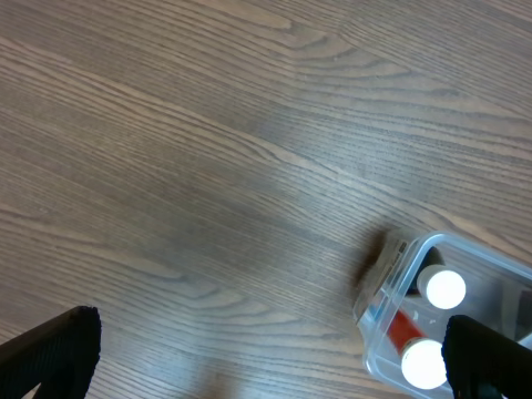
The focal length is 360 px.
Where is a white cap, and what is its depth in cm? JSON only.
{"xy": [440, 282], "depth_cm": 26.5}
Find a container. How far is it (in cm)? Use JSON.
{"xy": [499, 295], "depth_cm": 36.5}
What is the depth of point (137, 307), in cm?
38.1
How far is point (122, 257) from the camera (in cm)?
37.6
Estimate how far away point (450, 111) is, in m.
0.370
